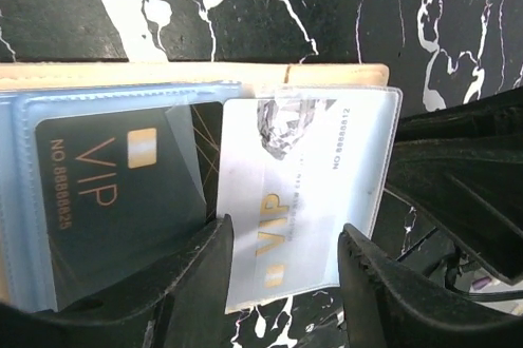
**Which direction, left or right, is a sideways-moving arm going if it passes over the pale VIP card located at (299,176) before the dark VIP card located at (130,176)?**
left

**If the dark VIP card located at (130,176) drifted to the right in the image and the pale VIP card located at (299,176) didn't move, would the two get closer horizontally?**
yes

